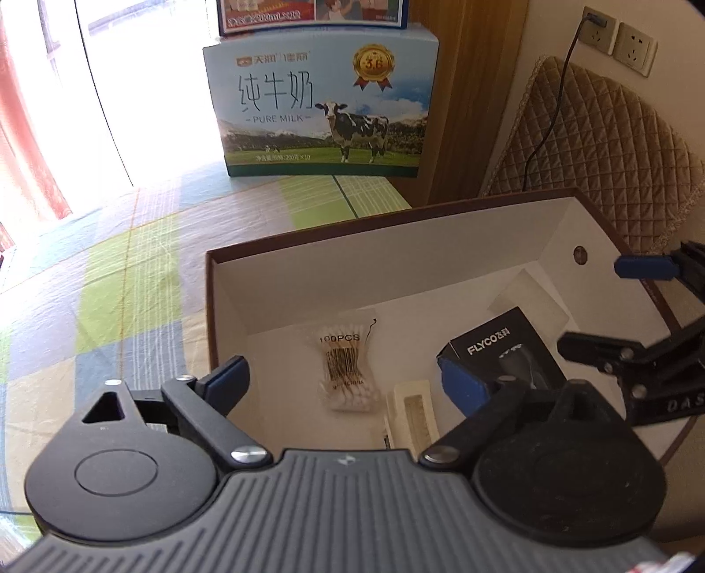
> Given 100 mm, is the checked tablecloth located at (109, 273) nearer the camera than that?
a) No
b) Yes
a
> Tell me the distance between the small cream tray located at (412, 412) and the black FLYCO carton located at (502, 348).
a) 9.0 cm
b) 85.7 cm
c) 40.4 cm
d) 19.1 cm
a
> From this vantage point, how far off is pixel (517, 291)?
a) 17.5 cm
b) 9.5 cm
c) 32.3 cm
c
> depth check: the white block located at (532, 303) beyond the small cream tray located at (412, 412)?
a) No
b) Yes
b
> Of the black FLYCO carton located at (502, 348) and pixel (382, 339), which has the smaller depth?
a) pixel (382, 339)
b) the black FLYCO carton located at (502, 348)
b
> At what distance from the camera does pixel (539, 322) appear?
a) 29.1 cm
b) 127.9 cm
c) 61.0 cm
a
